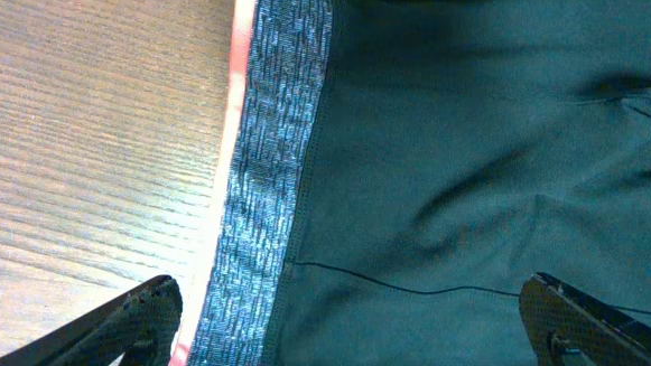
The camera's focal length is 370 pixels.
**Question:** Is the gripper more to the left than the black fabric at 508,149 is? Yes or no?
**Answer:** Yes.

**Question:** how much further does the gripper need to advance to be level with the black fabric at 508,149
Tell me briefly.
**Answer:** Around 130 mm to go.

